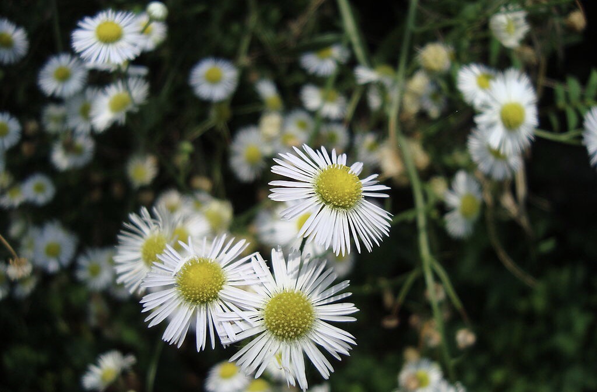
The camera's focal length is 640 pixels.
Give the true size of the white daisy flower seen at (331, 199) along its longest axis. In millimeters, please. Answer: 18 mm
How far is the yellow disc floret seen at (289, 315) from where the picture was taken? In millimeters, please. Answer: 84 mm
width of the small white flower seen at (198, 288)? In millimeters, please. Answer: 17 mm
Report the depth value at the small white flower seen at (198, 288). In millimeters, please. Answer: 86 mm
